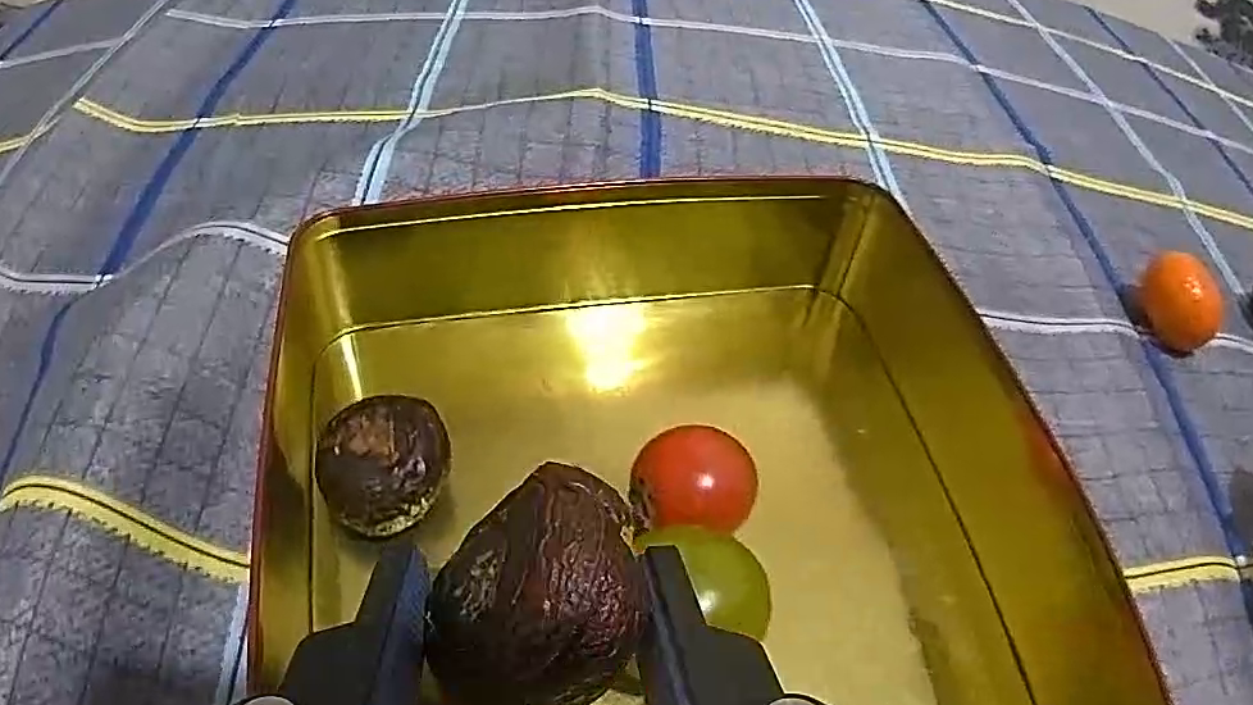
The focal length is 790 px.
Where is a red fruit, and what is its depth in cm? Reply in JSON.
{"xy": [689, 474], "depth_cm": 17.8}
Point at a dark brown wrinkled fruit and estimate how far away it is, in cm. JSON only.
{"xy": [540, 595], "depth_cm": 9.8}
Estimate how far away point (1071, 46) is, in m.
0.443
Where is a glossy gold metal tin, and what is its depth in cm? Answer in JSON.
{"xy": [946, 583], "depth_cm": 18.5}
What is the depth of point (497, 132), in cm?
30.3
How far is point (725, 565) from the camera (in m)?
0.155
